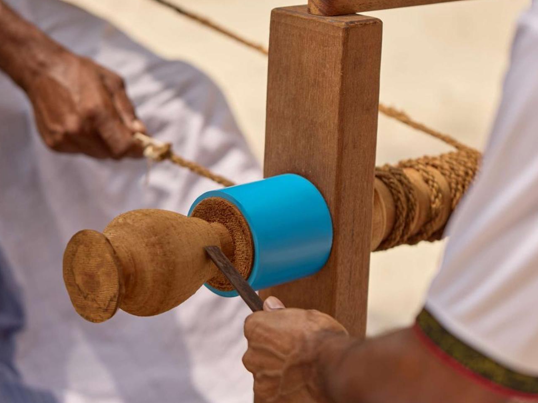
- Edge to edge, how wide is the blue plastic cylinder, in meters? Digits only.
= 0.09
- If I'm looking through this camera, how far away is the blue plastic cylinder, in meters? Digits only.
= 1.26
